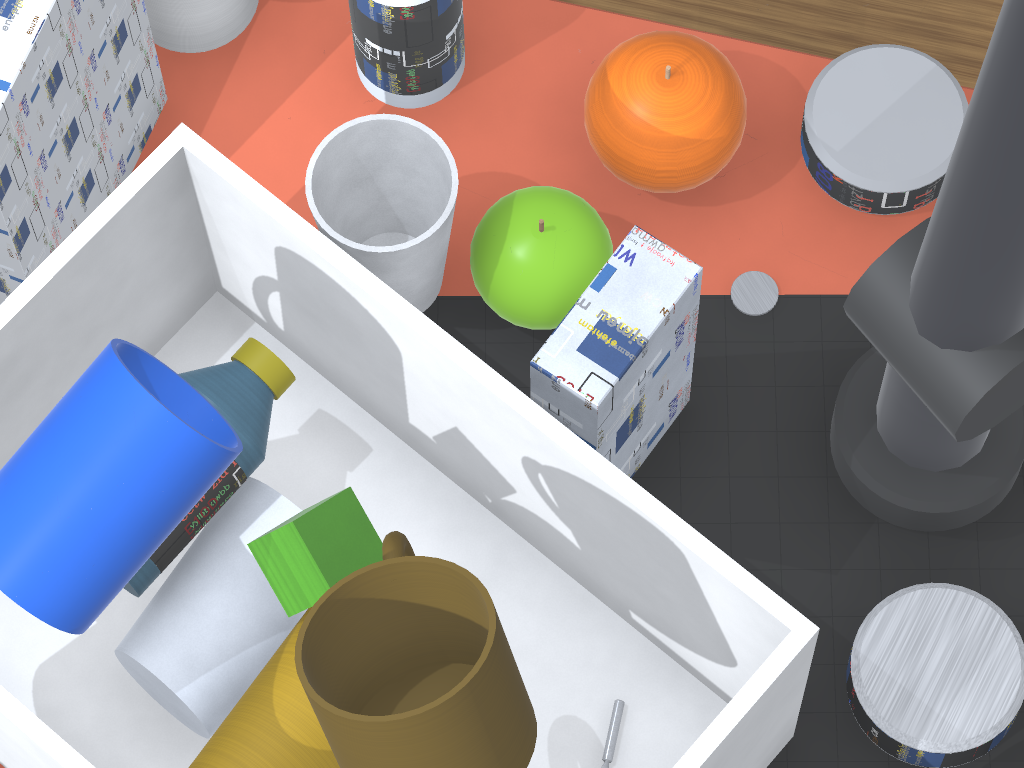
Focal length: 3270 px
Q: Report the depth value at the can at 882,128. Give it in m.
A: 1.67
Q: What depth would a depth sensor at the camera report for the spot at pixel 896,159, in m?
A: 1.66
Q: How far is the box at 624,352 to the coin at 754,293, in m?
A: 0.20
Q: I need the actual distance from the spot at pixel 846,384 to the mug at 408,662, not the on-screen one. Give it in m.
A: 0.29
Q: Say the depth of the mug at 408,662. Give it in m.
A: 1.47
